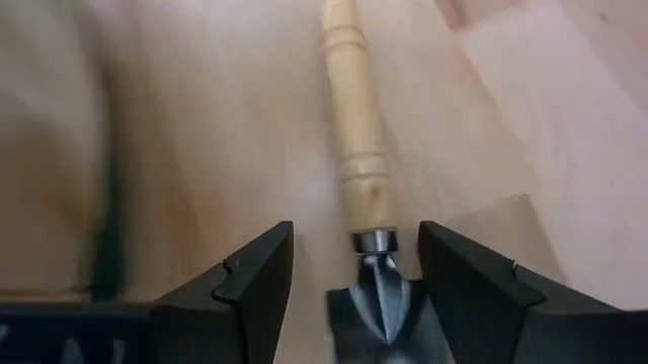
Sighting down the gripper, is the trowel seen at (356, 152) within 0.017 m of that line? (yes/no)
No

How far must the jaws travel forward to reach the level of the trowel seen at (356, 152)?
Looks like 9 mm.

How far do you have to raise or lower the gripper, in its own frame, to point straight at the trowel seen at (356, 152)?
Go 28 mm up.

